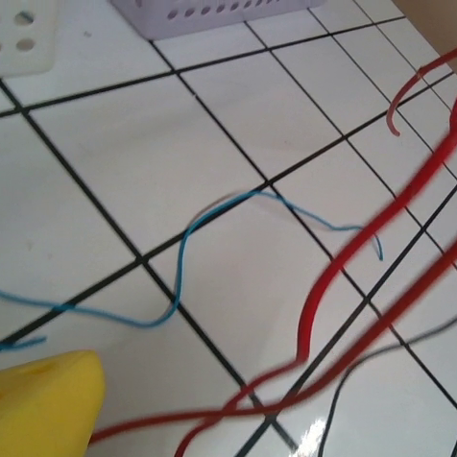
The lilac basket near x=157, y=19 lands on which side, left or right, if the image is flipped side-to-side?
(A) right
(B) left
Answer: A
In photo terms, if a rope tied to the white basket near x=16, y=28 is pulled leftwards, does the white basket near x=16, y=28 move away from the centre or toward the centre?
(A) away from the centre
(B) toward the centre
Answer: A
